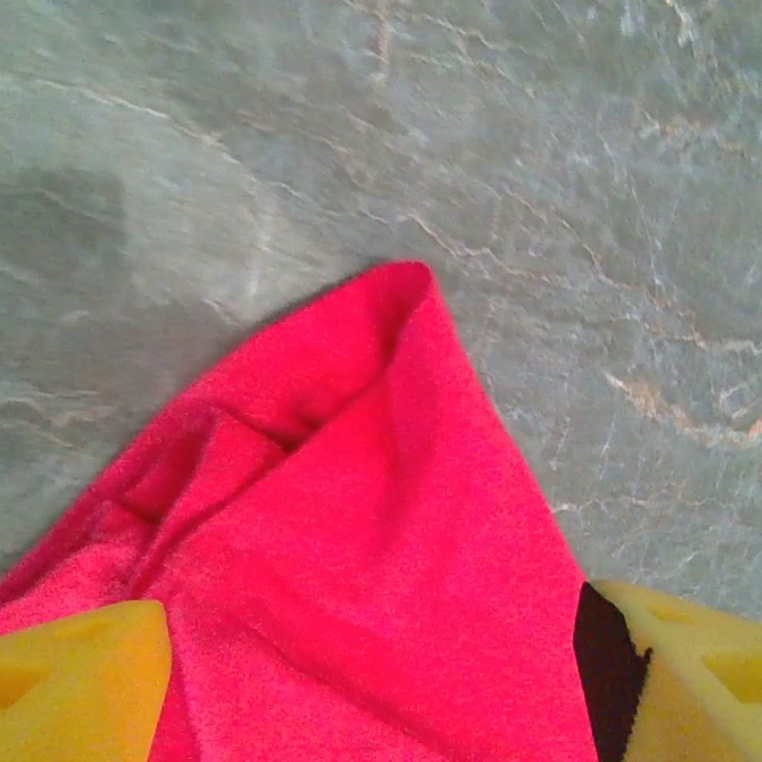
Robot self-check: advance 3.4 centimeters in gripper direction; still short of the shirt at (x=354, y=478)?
yes
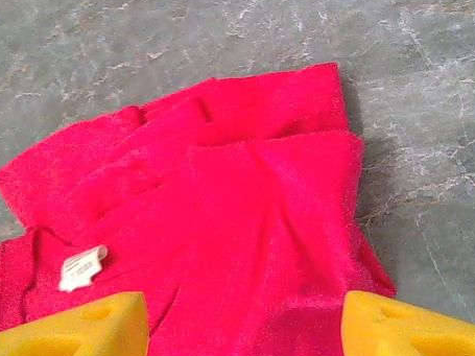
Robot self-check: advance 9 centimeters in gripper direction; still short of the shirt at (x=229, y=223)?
no
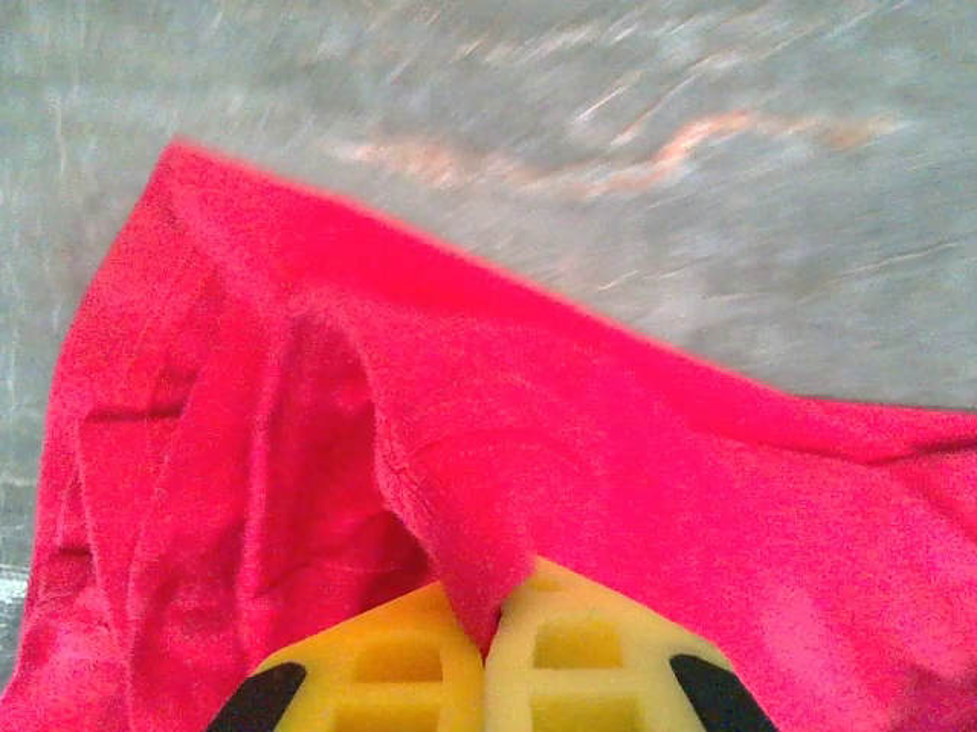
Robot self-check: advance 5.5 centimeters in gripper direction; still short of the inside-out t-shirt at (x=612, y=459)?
yes
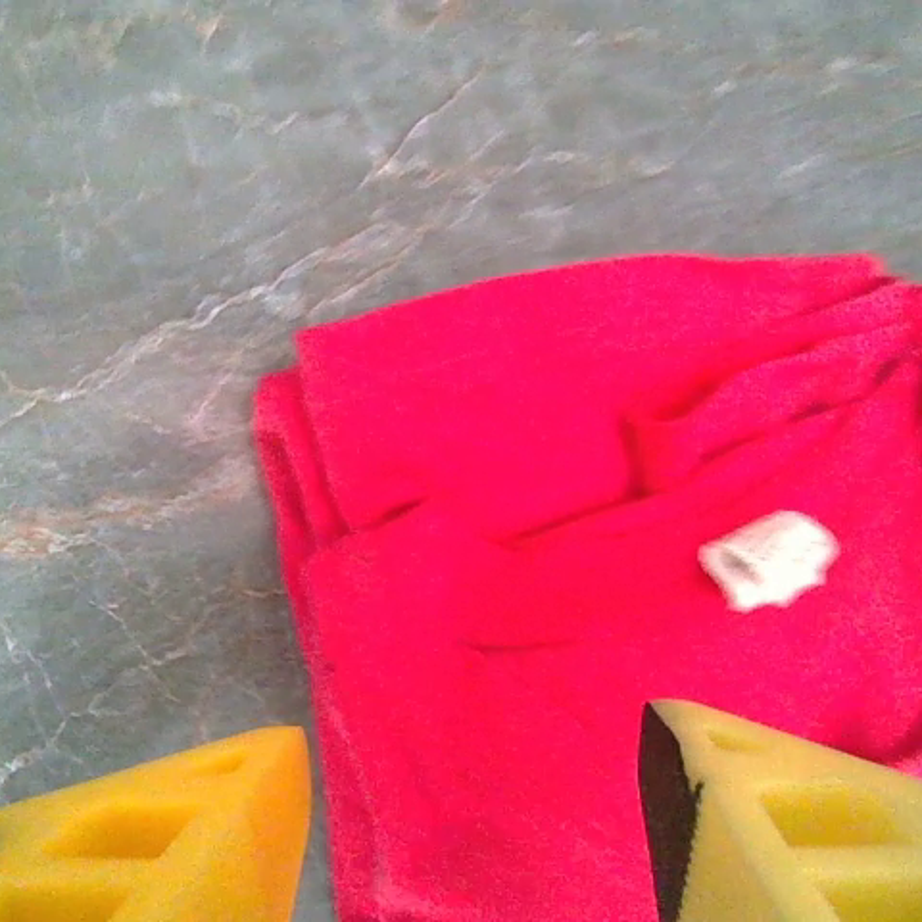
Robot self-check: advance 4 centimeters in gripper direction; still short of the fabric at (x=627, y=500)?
yes
